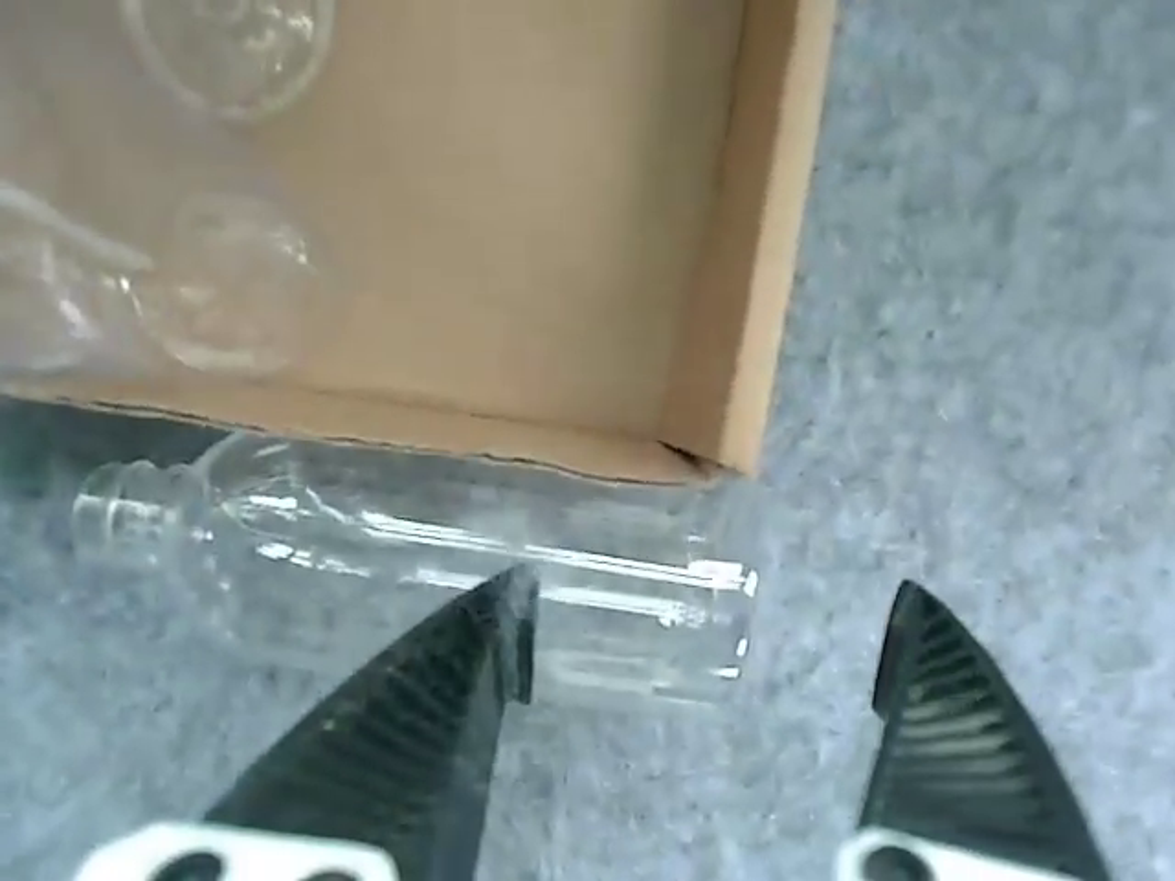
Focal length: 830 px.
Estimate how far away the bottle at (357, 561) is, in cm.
16.3
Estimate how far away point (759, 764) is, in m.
0.165
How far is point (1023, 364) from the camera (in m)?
0.160
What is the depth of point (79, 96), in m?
0.157
